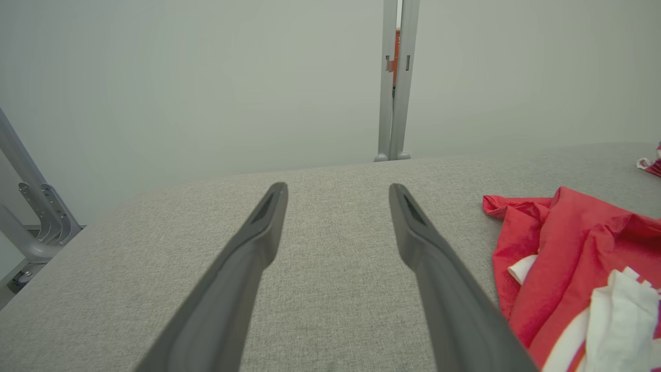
The range from the camera to the point at <465, 111> is 690 mm.
Looking through the camera, the point at <56, 54> is about 541 mm away.
Measured from the camera, the closer of the point at <374, 40> and the point at <554, 114> is the point at <374, 40>.
The distance from the camera to the point at <203, 14> is 534 mm.
